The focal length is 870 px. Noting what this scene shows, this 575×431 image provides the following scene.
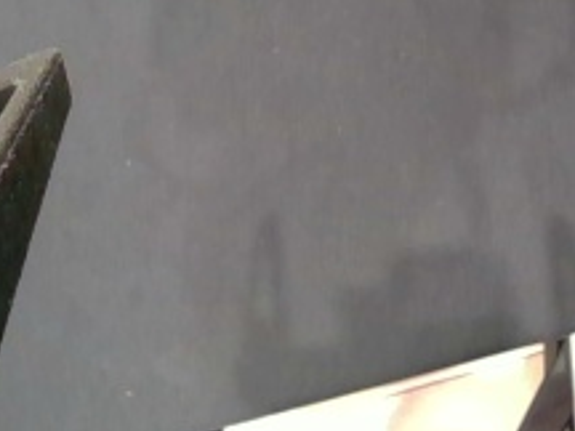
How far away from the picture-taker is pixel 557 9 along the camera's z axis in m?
0.315

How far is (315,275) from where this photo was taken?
0.329 m

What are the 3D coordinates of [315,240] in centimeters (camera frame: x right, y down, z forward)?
(1.1, 0.9, 32.9)

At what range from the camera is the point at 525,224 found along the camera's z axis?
0.318 m

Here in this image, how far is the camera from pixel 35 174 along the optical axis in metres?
0.112

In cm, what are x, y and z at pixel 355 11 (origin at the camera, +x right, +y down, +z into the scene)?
(2.6, -7.9, 32.6)

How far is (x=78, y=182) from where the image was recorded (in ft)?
1.119

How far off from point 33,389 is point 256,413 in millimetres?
87

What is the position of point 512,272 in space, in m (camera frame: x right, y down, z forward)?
(0.083, 0.020, 0.319)

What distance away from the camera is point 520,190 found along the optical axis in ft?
1.043

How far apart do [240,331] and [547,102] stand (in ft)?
0.469

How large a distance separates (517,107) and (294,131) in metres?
0.085

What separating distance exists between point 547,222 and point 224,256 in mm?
121

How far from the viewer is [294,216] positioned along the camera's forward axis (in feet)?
1.081

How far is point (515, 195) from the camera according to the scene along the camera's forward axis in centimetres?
31.8

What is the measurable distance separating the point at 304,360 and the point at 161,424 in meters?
0.059

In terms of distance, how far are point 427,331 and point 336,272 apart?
0.039m

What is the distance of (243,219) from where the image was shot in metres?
0.332
